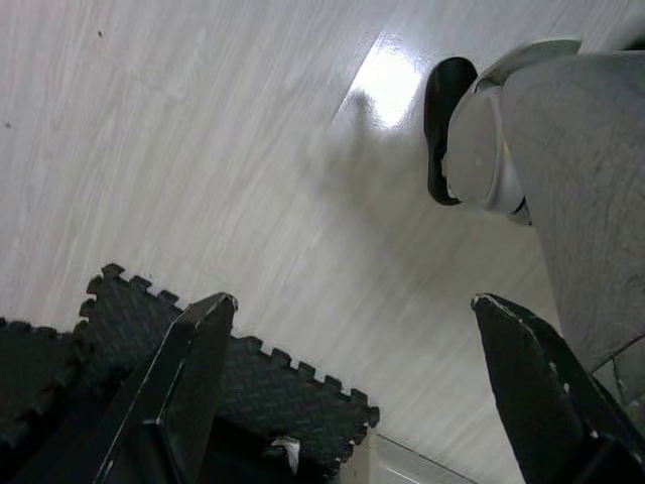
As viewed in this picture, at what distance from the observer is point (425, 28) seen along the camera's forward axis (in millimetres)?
520

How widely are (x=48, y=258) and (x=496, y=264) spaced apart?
69.9 centimetres

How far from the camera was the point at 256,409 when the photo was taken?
27.10 inches

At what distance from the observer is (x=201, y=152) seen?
591 millimetres

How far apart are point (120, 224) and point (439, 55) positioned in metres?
0.520

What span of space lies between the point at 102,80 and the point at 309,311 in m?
0.443

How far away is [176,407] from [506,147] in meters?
0.198

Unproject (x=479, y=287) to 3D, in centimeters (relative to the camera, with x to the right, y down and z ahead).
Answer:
(23.2, 7.1, 62.2)

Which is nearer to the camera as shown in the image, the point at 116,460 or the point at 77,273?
the point at 116,460

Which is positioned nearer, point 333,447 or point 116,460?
point 116,460

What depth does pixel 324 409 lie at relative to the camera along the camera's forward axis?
0.683 m

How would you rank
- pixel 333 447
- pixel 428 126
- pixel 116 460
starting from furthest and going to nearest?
pixel 333 447 → pixel 428 126 → pixel 116 460

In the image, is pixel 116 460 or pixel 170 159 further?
pixel 170 159

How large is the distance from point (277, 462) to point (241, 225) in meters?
0.408

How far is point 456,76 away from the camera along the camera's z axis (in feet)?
1.627

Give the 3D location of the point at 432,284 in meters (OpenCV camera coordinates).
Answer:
(0.163, 0.066, 0.626)

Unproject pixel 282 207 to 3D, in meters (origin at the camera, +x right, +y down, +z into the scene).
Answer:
(-0.061, -0.049, 0.605)

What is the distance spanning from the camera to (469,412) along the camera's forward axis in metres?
0.692

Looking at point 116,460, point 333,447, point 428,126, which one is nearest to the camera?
point 116,460

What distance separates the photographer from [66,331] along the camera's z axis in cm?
70.1

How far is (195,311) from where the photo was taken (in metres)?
0.093

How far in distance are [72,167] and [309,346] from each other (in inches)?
17.82

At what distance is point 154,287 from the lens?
2.183ft
